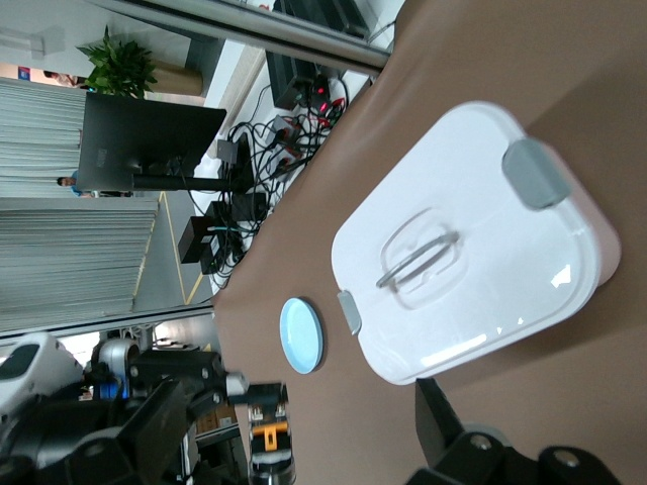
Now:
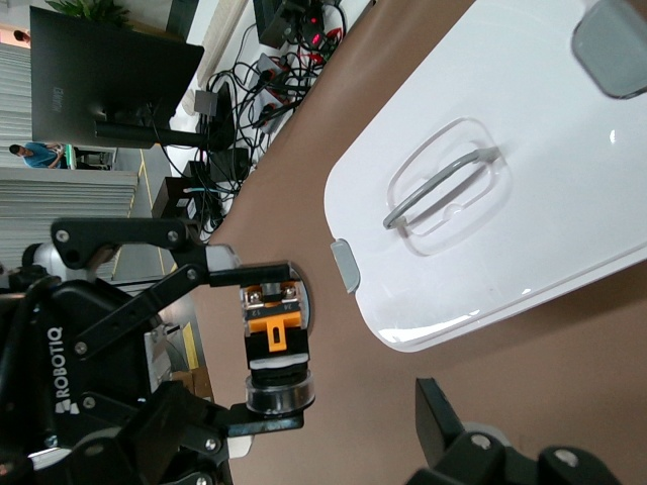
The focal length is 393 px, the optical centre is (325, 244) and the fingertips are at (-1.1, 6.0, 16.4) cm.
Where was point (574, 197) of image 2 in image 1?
[509, 275]
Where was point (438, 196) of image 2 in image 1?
[417, 264]
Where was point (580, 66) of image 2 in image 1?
[508, 183]
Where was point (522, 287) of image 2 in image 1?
[478, 339]
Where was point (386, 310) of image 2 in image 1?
[382, 350]
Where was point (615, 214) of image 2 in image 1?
[534, 291]
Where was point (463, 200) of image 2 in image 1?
[435, 269]
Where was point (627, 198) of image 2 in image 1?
[541, 280]
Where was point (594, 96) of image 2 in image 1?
[518, 206]
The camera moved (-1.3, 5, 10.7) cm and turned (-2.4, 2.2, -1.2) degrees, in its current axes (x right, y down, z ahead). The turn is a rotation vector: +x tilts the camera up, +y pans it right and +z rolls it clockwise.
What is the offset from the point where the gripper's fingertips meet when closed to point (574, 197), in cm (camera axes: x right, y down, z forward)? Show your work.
Same point in image 1: (509, 275)
Lens distortion: small
With the camera's turn undone = (509, 275) rotated by (2.4, -2.2, 1.2) degrees = (490, 262)
Parallax in x = 490 − 574 = -84 px
Pixels from centre = 490 − 325 = 165 px
Depth = (focal length × move right − pixels from centre × move ahead) ÷ parallax = (393 × (-1.3) − 165 × 10.7) ÷ (-84) = (-510.9 − 1765.5) ÷ (-84) = -2276.4 ÷ (-84) = 27.1 cm
Right of the camera ≈ 17.4 cm
Down from the camera ≈ -3.3 cm
Offset = (right, down, depth) − fingertips = (17.4, -3.3, 27.1) − (-1.1, 6.0, 16.4) = (18.5, -9.3, 10.7) cm
If I closed now, would that point be between the fingertips? no
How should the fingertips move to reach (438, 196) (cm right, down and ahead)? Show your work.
Same point in image 1: (417, 264)
Lens distortion: small
With the camera's turn undone = (417, 264) rotated by (2.4, -2.2, 1.2) degrees = (401, 249)
Parallax in y = 249 − 196 = 53 px
Pixels from centre = 249 − 244 = 5 px
Depth = (focal length × move down − pixels from centre × move ahead) ÷ parallax = (393 × 5 − 5 × 10.7) ÷ 53 = (1965 − 53.5) ÷ 53 = 1911.5 ÷ 53 = 36.1 cm
Right of the camera = (x − centre x) × depth ÷ focal length = (438 − 325) × 36.1 ÷ 393 = 10.4 cm
Down from the camera = (y − centre y) × depth ÷ focal length = (196 − 244) × 36.1 ÷ 393 = -4.4 cm
Offset = (right, down, depth) − fingertips = (10.4, -4.4, 36.1) − (-1.1, 6.0, 16.4) = (11.5, -10.4, 19.7) cm
If I closed now, would that point be between the fingertips? no
